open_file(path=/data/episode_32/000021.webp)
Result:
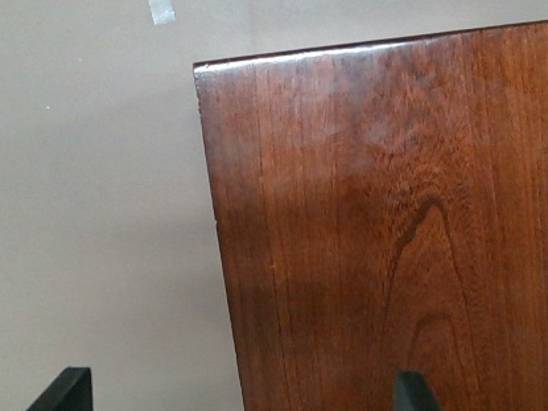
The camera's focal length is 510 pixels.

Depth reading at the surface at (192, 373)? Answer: about 628 mm
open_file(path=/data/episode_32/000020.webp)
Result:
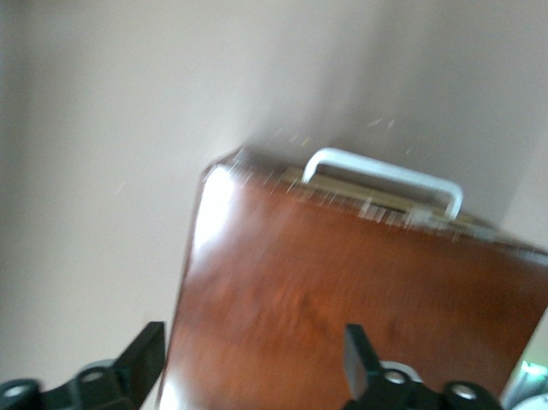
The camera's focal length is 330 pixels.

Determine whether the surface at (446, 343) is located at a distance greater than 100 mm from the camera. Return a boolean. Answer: true
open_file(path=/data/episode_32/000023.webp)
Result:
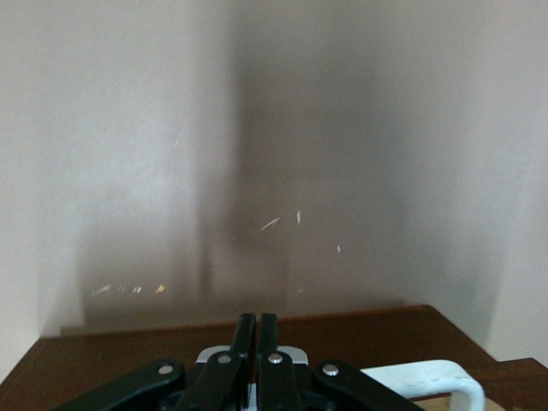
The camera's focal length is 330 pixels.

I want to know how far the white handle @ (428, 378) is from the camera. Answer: about 171 mm
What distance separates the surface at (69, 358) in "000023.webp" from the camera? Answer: about 239 mm
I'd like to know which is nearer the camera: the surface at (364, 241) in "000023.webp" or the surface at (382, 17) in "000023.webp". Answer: the surface at (382, 17) in "000023.webp"
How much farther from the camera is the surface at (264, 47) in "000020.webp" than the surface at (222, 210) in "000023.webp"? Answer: 188 mm
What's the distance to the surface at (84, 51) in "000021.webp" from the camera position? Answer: about 550 mm
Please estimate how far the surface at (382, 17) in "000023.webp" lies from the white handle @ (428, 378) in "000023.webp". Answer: about 246 mm
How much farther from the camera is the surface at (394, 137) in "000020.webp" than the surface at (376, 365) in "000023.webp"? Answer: 248 mm
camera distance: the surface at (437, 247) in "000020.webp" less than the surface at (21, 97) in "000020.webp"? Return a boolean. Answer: true
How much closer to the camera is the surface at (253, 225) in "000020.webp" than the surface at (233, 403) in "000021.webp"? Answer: 343 mm
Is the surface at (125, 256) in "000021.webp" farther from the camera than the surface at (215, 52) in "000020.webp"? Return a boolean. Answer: true
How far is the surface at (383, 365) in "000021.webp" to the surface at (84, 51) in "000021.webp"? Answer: about 439 mm
